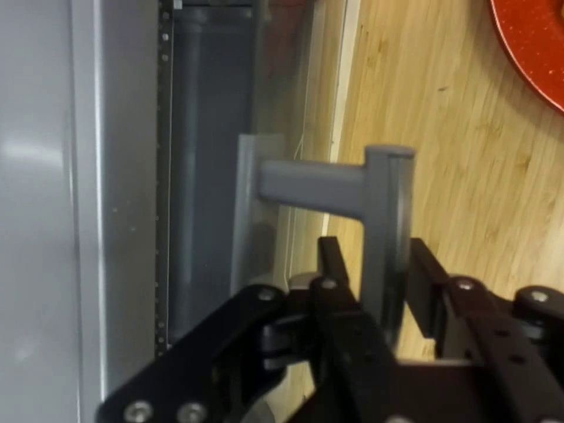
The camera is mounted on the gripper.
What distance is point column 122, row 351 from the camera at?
17.6 cm
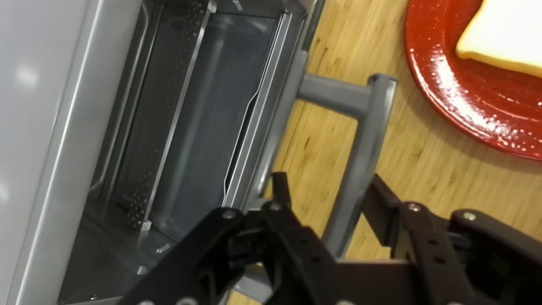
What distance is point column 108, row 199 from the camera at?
45.8 cm
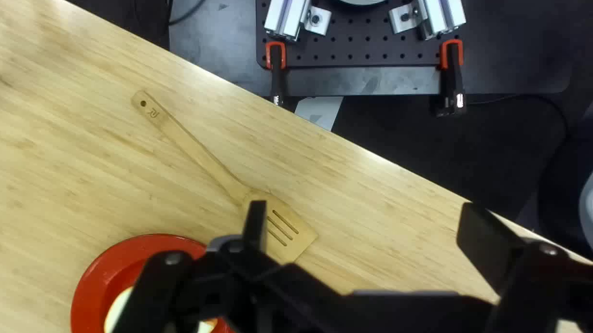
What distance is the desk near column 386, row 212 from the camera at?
46.2 cm
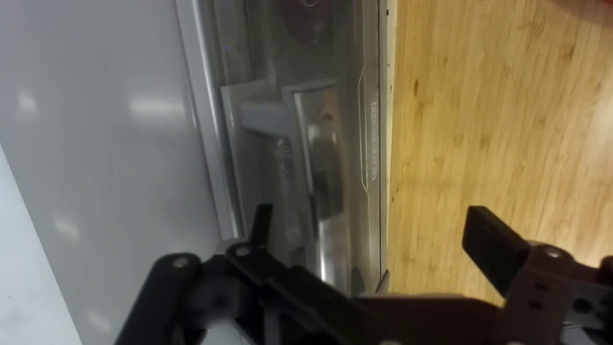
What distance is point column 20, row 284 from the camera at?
34.0 cm
